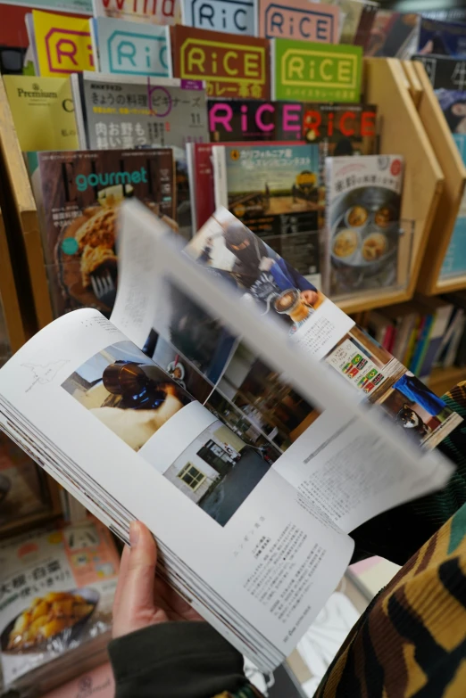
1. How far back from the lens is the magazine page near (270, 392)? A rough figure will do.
0.34 meters
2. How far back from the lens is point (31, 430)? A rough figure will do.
0.37 meters
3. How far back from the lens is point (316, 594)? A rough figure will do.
0.36 meters
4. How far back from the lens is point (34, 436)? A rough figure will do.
0.37 meters
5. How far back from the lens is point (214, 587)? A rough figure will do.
0.35 meters
